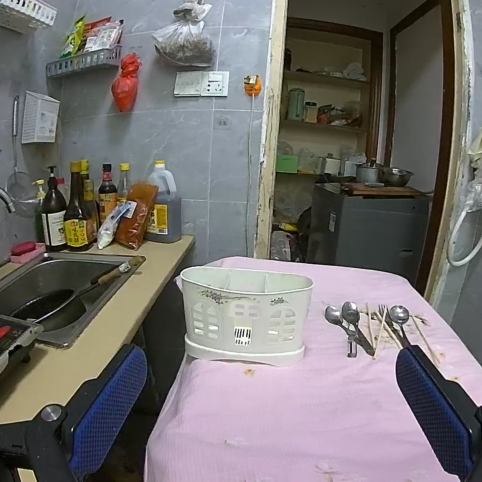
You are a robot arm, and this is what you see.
> Would cropping away the right half of the photo leave the doorway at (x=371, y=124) in it?
(a) no
(b) yes
a
> Splitting the photo down the middle, which half would be safe to throw away if the doorway is needed, left or right?
(a) left
(b) right
a
